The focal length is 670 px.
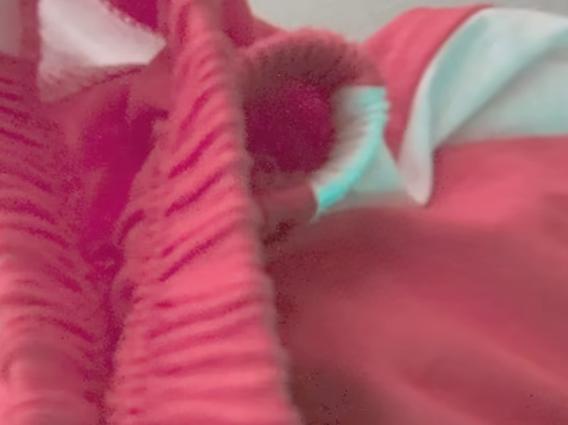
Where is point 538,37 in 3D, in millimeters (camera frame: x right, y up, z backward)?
(41, 29, -120)

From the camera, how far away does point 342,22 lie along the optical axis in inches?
10.19

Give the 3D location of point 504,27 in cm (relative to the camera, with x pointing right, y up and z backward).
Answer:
(3.6, 3.1, -12.2)

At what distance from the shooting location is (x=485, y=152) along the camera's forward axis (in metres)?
0.115

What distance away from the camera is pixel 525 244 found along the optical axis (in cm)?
10.6

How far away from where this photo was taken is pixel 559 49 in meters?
0.122

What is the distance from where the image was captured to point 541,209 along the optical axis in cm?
10.6

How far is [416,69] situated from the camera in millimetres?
121

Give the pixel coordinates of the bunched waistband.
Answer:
(148, 345)

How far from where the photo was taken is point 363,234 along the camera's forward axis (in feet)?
0.350

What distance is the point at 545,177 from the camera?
110 mm
